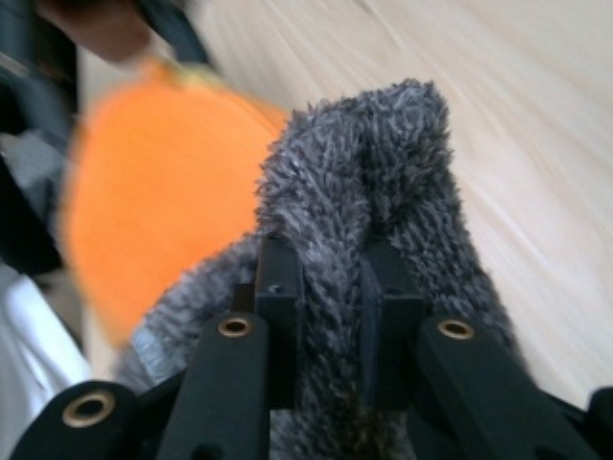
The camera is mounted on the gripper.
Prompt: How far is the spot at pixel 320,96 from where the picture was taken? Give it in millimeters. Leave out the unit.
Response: 304

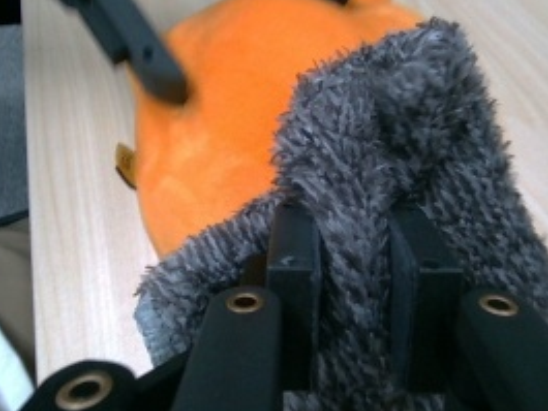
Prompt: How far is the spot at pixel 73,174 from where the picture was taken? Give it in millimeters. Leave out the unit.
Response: 243

